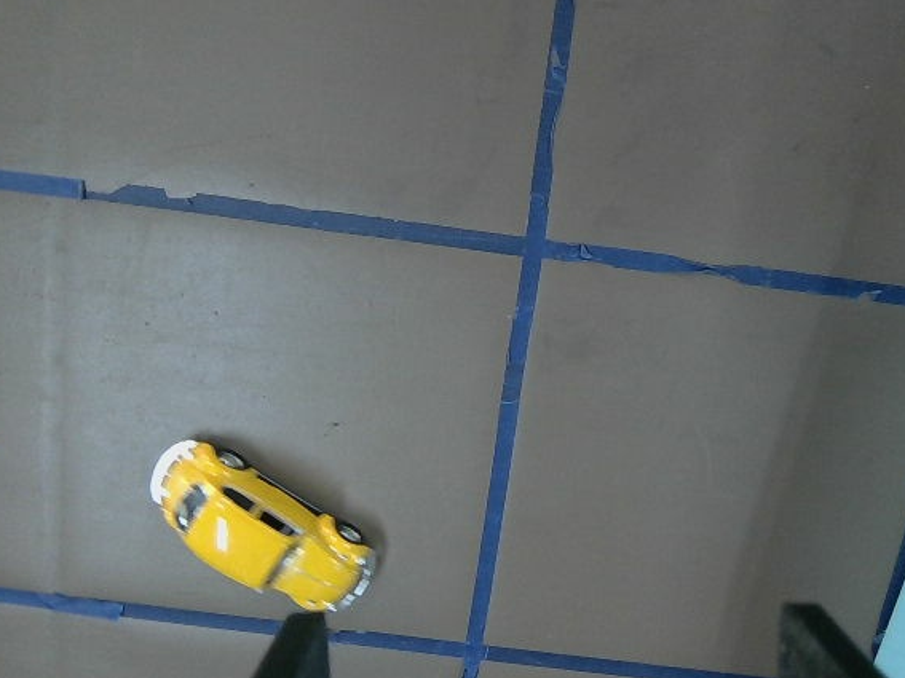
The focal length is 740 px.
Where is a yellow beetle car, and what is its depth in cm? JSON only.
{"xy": [254, 532], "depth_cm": 39.5}
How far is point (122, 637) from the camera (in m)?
0.437
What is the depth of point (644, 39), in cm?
35.9
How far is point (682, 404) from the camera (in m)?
0.401
